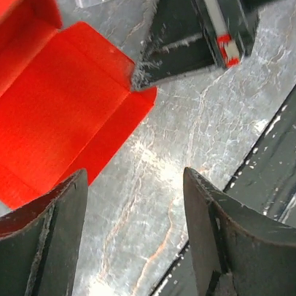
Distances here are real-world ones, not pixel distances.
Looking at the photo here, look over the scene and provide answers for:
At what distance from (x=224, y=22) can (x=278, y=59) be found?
0.596 feet

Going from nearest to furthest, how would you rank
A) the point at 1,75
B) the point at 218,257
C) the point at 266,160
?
the point at 218,257
the point at 1,75
the point at 266,160

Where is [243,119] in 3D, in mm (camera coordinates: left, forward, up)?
(-97, 293, 29)

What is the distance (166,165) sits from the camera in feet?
0.88

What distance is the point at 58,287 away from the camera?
0.308 feet

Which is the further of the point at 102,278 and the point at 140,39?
the point at 140,39

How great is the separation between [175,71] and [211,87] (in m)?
0.09

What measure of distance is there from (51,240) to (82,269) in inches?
6.81

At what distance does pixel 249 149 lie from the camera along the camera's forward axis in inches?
11.47

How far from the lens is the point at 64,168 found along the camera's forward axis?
23.8 cm

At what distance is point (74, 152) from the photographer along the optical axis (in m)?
0.24

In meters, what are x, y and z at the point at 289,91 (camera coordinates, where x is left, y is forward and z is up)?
(-0.153, 0.311, 0.061)

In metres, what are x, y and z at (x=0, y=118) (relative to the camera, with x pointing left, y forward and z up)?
(0.122, 0.230, 0.024)

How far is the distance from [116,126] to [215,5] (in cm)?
12.5

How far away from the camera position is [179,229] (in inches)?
10.43

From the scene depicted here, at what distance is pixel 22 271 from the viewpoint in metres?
0.07

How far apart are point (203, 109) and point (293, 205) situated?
133 millimetres

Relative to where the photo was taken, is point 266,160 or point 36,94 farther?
point 266,160

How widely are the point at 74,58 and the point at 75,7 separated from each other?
0.177ft

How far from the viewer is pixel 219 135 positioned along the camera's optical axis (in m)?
0.28

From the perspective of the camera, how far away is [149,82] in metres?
0.23

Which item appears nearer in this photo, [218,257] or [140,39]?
[218,257]

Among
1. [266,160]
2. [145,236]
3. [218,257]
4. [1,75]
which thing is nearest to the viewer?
[218,257]
